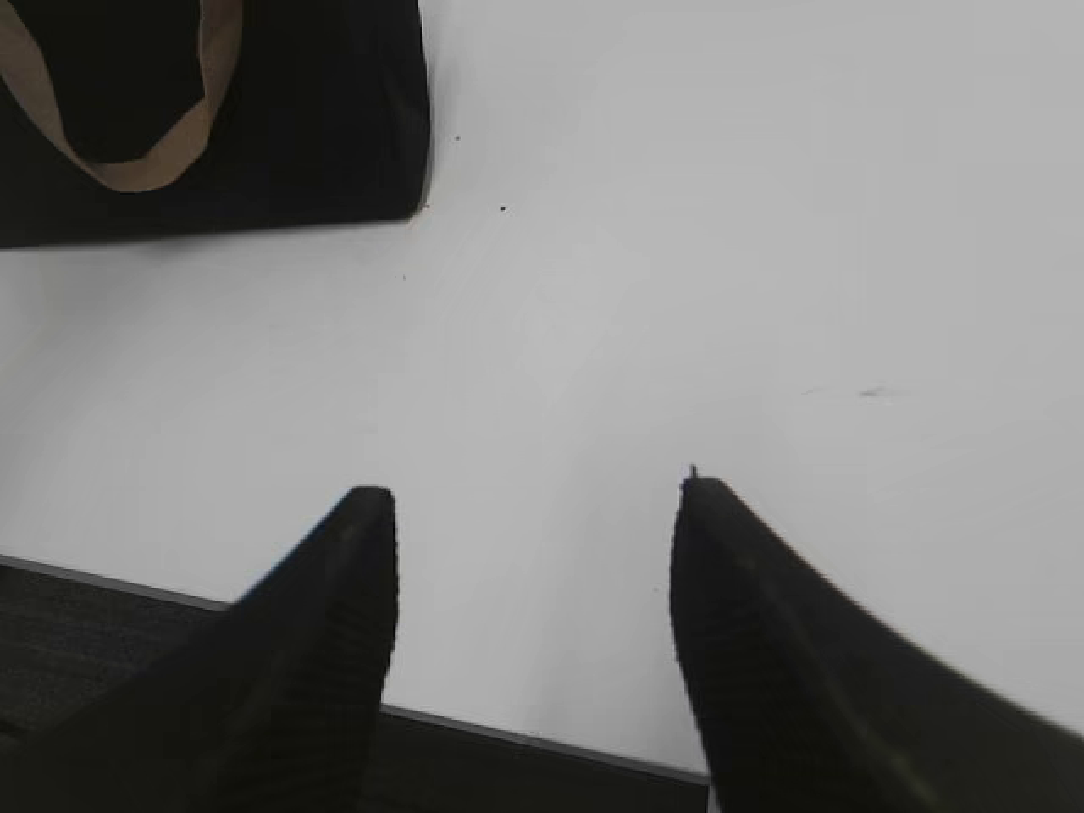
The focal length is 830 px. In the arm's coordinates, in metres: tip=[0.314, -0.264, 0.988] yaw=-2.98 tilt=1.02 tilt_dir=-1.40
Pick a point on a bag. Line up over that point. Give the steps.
Bag: at (163, 117)
Spot straight below the gripper: (538, 791)
Gap right in the image ≈ -0.184 m
Gap up in the image ≈ 0.297 m
Image right, in the arm's axes = (cos(yaw), sin(yaw)) = (cos(-2.98), sin(-2.98)) = (-0.987, -0.161)
Image up, in the arm's axes = (-sin(yaw), cos(yaw)) = (0.161, -0.987)
Move = gap right × image right + gap up × image up = -0.184 × (-0.987, -0.161) + 0.297 × (0.161, -0.987) = (0.229, -0.264) m
New position = tip + move = (0.314, -0.264) + (0.229, -0.264) = (0.543, -0.528) m
Distance to move = √(0.229² + (-0.264)²) = 0.349 m
Already lined up (within 0.02 m)? 0.349 ≥ 0.02, so no
